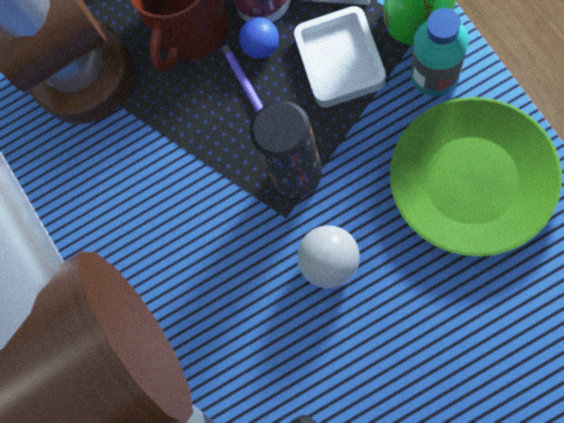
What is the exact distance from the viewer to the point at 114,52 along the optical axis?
737 millimetres

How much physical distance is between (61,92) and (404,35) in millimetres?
374

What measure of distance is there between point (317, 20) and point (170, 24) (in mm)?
160

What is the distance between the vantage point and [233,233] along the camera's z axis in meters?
0.70

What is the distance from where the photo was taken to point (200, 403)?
663mm

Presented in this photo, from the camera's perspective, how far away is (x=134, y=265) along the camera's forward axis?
70.9cm

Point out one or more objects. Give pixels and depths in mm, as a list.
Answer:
- mug (182, 28): 697 mm
- plate (476, 176): 678 mm

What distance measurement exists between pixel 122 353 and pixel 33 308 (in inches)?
1.66

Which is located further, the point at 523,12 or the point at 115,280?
the point at 523,12

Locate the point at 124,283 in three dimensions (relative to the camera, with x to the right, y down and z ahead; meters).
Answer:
(-0.077, 0.035, 0.331)

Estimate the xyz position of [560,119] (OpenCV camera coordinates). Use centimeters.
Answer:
(60.1, -19.9, 145.4)

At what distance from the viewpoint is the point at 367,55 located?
728 millimetres

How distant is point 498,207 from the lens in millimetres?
667

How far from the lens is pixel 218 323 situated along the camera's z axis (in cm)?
68.1

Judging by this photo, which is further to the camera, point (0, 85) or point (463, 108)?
point (0, 85)

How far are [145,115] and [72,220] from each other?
14.0 centimetres

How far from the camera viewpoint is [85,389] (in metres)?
0.26

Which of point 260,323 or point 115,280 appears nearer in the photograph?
point 115,280
